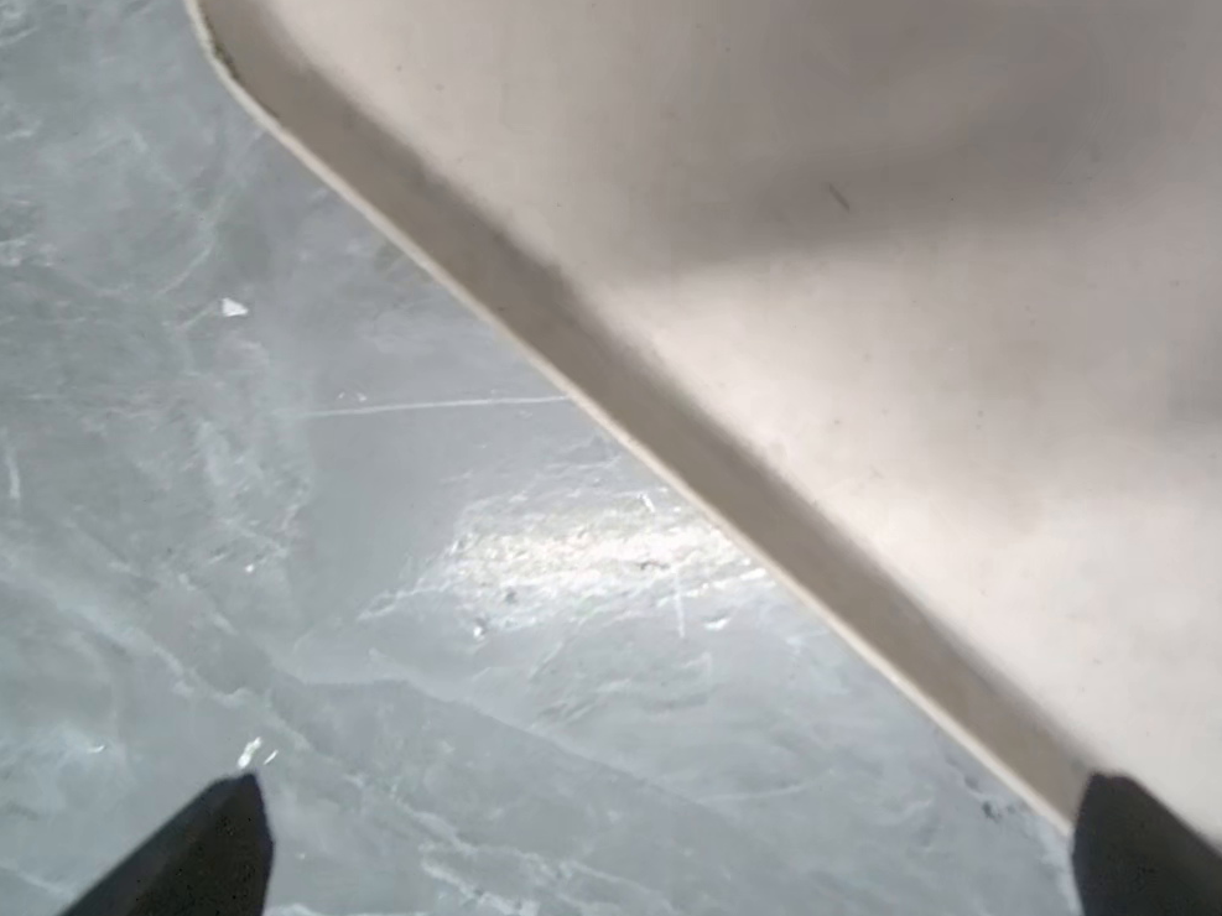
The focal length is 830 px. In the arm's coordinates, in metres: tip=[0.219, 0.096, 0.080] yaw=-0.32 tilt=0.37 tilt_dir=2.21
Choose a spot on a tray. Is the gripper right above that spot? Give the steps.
Tray: at (1097, 14)
Spot straight below the gripper: (765, 537)
Offset right in the image ≈ 0.047 m
Offset up in the image ≈ 0.086 m
Image right, in the arm's axes = (cos(yaw), sin(yaw)) = (cos(-0.32), sin(-0.32)) = (0.949, -0.315)
Image up, in the arm's axes = (-sin(yaw), cos(yaw)) = (0.315, 0.949)
Move = offset right × image right + offset up × image up = 0.047 × (0.949, -0.315) + 0.086 × (0.315, 0.949) = (0.072, 0.067) m
Goal = tip + move = (0.219, 0.096) + (0.072, 0.067) = (0.291, 0.163) m
Length of the move = √(0.072² + 0.067²) = 0.098 m
Lined up (within 0.02 m)? 0.098 ≥ 0.02, so no
